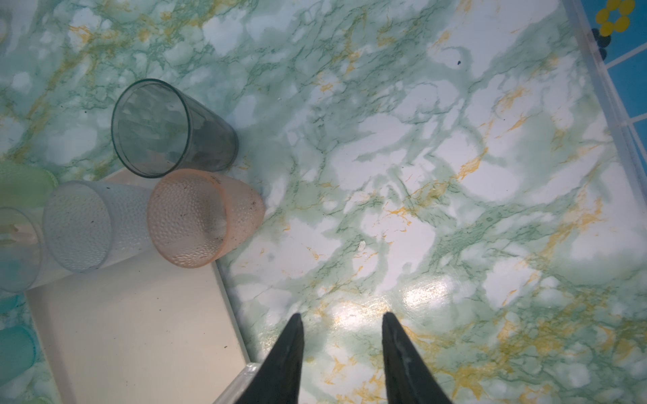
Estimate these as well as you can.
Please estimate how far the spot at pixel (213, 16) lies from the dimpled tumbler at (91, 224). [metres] Approx. 0.228 m
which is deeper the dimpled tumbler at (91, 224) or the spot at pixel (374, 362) The spot at pixel (374, 362)
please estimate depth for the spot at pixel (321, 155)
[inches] Approx. 9.4 in
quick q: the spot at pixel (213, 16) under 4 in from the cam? No
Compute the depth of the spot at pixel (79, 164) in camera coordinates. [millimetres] Approx. 287 mm
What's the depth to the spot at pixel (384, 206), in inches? Approx. 9.1 in
